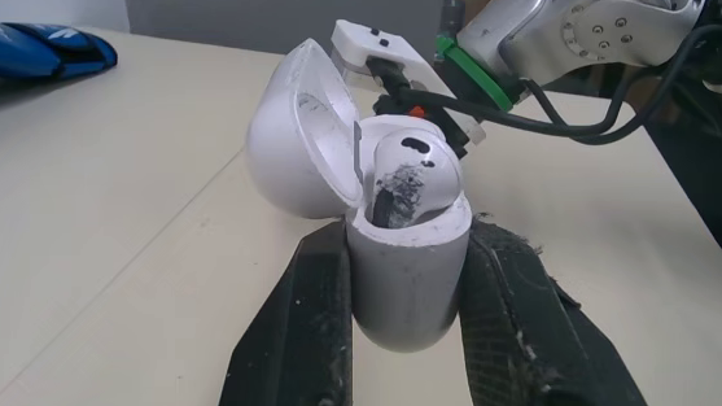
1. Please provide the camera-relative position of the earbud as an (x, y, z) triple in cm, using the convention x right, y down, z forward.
(0.8, -0.3, 8.0)
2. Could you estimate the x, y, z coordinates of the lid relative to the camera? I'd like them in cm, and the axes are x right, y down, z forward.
(-1.1, -1.0, 8.9)
